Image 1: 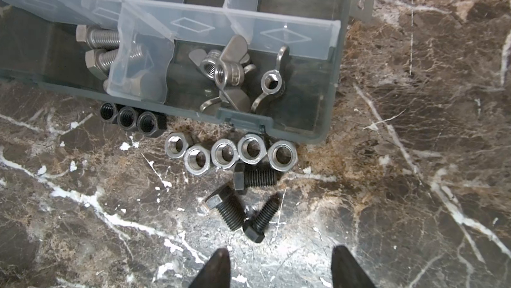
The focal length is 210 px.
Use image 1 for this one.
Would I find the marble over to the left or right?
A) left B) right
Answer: B
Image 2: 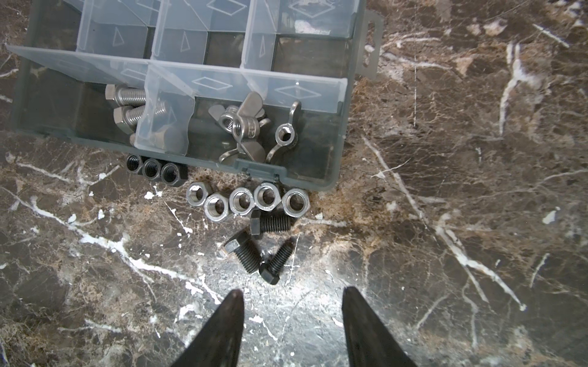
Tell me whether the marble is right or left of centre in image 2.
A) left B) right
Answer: B
